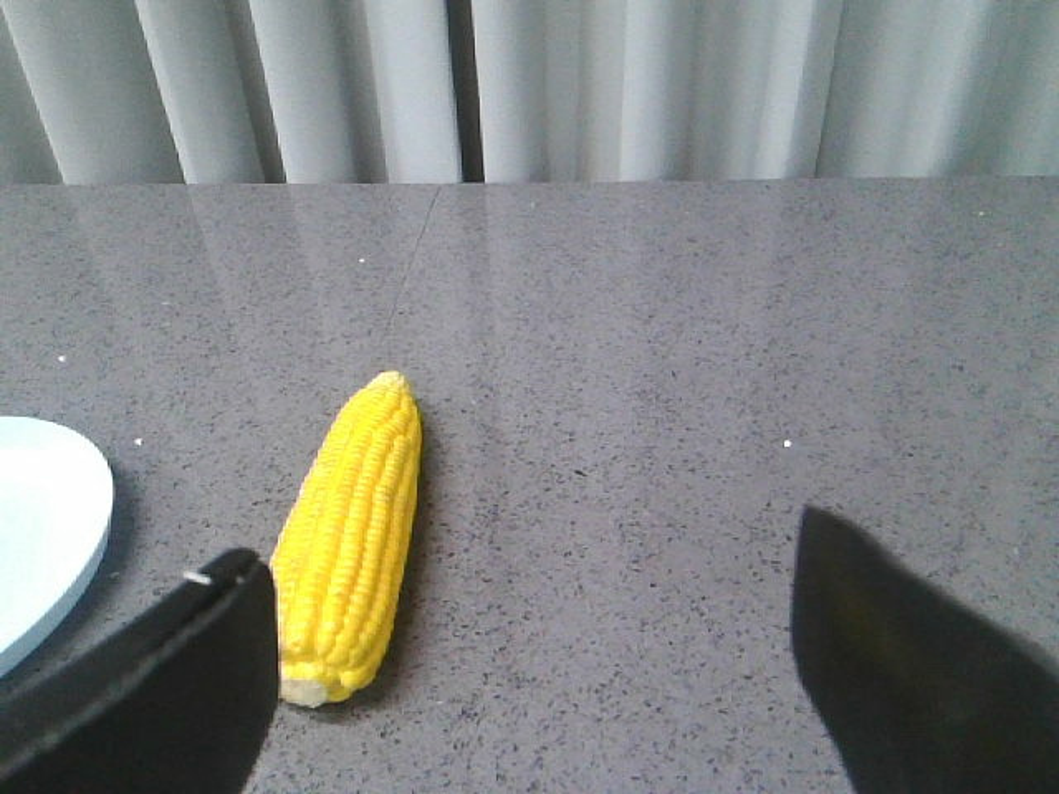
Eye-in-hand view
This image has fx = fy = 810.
(1) Would a small pan to the left move the plate near [57, 483] closer to the edge of the picture?
Solution: No
(2) If the image were rotated by two quarter turns, would the corn sit on the right or left?
Solution: Right
(3) Suppose a robot must pull the corn, not push it, so it lines up with the image centre. Which side of the corn should the gripper hold, right or left?
Solution: Right
(4) Would the left arm have the shorter reach to the plate near [57, 483], if arms stood at the photo's left and right edges?
Solution: Yes
